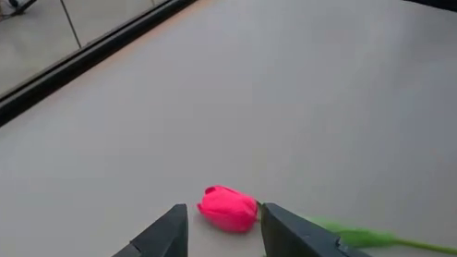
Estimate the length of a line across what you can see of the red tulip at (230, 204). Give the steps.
Physical size ≈ 3.3 cm
Opposite edges: (221, 229), (236, 191)
Size in the image = √((236 - 221)² + (229 - 191)²) = 41 px
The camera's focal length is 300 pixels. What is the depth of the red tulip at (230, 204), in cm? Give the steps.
Depth = focal length · physical size / size in the image = 300 · 3.3 / 41 = 24.1 cm
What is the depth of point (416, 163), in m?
0.285
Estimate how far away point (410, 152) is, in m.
0.294
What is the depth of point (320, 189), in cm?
26.6
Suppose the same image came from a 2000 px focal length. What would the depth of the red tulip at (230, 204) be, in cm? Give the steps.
Depth = focal length · physical size / size in the image = 2000 · 3.3 / 41 = 161.0 cm
